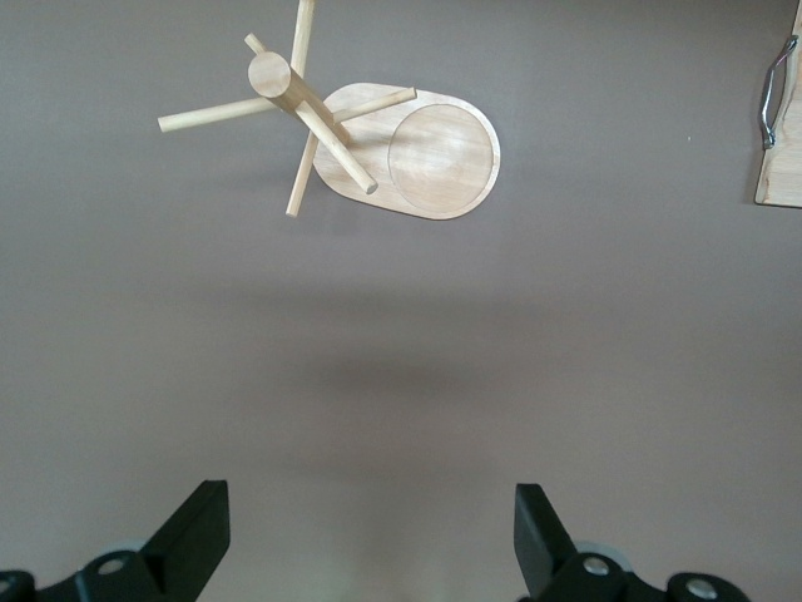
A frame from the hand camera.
Aligning the TCP with the rack @ [432, 157] requires a shift to the right.
The approach-axis offset between the TCP and the rack @ [432, 157] is 0.395 metres.
To be aimed dead at the rack @ [432, 157], I should move in my camera view up.
